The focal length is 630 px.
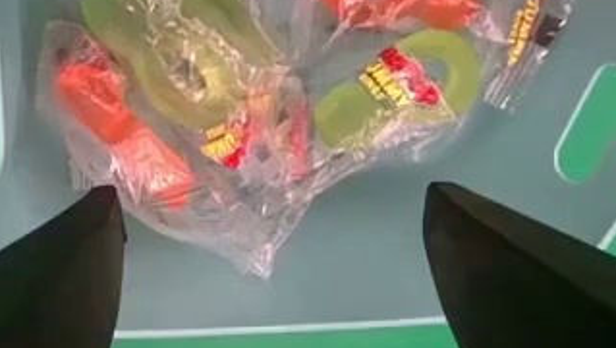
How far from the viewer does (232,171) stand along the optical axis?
0.499ft

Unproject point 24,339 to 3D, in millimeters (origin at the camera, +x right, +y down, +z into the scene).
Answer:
(-29, 17, 61)

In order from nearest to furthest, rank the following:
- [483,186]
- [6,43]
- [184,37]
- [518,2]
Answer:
1. [6,43]
2. [184,37]
3. [518,2]
4. [483,186]

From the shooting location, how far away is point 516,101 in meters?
0.18

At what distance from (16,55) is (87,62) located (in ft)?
0.06

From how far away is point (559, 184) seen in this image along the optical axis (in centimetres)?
18.1

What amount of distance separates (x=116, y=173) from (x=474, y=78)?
95 millimetres

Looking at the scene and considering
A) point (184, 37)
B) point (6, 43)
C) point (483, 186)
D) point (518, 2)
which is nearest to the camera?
point (6, 43)

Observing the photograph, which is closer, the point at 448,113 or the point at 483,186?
the point at 448,113

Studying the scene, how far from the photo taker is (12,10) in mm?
115

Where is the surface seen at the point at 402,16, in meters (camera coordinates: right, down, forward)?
(0.024, -0.041, 0.165)

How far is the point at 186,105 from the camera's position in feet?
0.48

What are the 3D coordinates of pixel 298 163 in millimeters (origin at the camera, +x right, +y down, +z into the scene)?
(-3, -3, 158)

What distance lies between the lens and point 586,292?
7.4 centimetres

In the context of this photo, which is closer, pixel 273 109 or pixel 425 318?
pixel 273 109

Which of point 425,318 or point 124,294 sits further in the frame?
point 425,318

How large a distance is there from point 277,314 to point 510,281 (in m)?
0.09

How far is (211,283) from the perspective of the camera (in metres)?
0.16

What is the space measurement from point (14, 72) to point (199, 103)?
0.140 ft

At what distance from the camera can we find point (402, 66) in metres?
0.17

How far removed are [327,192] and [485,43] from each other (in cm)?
6.2

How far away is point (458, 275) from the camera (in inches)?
3.92

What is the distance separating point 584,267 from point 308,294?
0.10 meters
